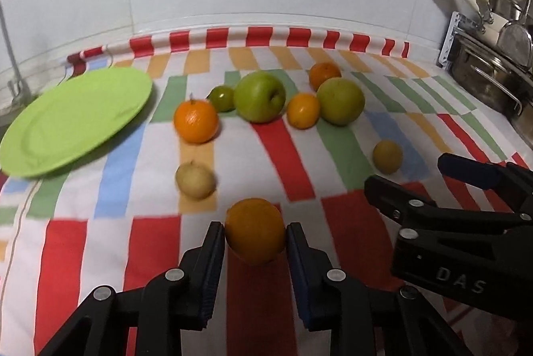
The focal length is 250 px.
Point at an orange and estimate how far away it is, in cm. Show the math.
Location: (254, 226)
Opposite edges: (248, 198), (261, 264)
Apparent size = sqrt((261 - 248)^2 + (264 - 198)^2) = 67 px
Real size: about 3.2 cm
Depth = focal length * real size / apparent size = 250 * 3.2 / 67 = 11.9 cm
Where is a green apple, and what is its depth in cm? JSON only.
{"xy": [261, 96], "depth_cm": 21.1}
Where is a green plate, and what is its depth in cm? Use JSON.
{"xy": [83, 112], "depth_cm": 24.6}
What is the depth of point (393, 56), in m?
0.452
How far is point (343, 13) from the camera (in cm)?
40.0
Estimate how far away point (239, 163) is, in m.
0.199
